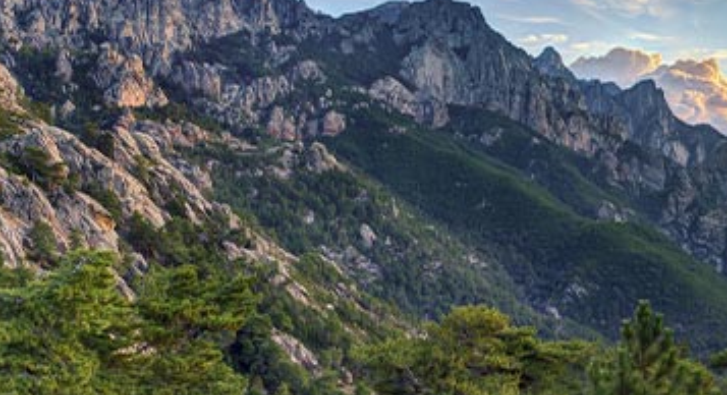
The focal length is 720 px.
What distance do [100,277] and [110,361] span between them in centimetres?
531

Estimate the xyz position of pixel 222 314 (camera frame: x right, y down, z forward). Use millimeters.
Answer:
(-6356, 5576, 36862)

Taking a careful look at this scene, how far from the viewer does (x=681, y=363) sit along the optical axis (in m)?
21.0

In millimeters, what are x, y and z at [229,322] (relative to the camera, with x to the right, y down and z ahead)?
(-5989, 5892, 36364)

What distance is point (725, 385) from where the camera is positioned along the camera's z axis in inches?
1700

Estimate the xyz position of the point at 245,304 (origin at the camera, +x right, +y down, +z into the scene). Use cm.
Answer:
(-565, 543, 3904)

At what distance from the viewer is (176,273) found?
3872 cm

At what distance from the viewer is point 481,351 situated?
32936mm

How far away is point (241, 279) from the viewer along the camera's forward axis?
3990 cm

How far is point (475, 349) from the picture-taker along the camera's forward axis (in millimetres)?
32796

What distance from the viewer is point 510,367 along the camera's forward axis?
33.4m

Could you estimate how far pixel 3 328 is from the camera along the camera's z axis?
30720mm

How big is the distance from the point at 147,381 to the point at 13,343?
6.73 m

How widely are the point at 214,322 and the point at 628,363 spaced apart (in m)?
21.3

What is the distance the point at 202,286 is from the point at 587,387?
22322 millimetres

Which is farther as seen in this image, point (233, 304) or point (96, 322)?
point (233, 304)

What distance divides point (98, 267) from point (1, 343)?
165 inches

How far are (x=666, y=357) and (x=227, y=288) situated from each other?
24.5 metres

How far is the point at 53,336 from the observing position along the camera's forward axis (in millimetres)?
31520
